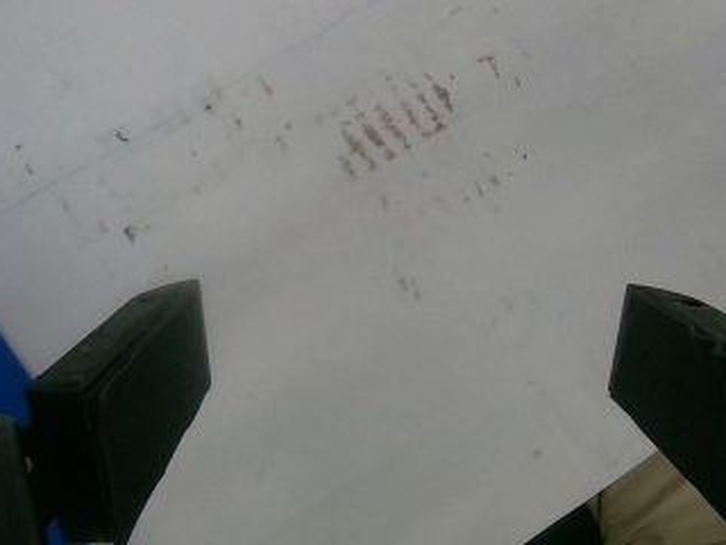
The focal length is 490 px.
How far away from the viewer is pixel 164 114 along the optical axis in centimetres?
25.4

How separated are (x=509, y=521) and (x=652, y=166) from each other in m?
0.220

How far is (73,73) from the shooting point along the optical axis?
0.248 m

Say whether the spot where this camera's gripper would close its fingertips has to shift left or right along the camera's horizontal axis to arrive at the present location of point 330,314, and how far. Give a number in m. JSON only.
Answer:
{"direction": "left", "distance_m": 0.026}

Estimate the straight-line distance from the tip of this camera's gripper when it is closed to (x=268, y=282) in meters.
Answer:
0.158

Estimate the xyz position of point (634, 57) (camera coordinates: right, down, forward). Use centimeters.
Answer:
(15.8, -12.5, 28.6)

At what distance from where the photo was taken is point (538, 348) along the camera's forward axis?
0.913 feet

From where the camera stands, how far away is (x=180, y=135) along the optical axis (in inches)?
10.02

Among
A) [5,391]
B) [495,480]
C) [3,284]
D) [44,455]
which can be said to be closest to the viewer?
[44,455]

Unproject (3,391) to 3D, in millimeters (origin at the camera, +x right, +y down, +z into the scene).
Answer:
(-163, 54, 219)

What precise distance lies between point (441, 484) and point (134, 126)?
0.827 ft

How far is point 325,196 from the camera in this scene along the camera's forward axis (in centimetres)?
26.3

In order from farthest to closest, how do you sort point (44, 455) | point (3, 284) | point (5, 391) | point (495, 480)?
point (495, 480) > point (3, 284) > point (5, 391) > point (44, 455)

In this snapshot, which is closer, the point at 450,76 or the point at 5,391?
the point at 5,391

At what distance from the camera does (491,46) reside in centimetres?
27.5

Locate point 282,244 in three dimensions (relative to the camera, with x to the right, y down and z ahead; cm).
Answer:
(-4.3, -1.5, 26.1)

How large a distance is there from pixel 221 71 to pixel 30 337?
16.7cm

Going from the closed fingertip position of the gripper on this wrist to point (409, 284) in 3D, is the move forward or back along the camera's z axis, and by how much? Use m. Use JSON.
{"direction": "forward", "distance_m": 0.156}

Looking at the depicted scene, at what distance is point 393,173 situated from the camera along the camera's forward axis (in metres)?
0.268

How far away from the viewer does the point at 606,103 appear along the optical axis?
28.4cm

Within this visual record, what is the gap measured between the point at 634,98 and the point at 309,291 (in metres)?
0.218

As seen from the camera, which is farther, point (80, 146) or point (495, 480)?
point (495, 480)

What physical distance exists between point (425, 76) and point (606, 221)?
133 mm

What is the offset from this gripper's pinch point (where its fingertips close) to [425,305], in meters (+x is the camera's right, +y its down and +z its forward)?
(0.025, 0.010, 0.157)

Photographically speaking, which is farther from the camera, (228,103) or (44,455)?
(228,103)

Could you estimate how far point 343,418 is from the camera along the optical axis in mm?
265

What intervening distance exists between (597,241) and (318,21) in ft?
0.649
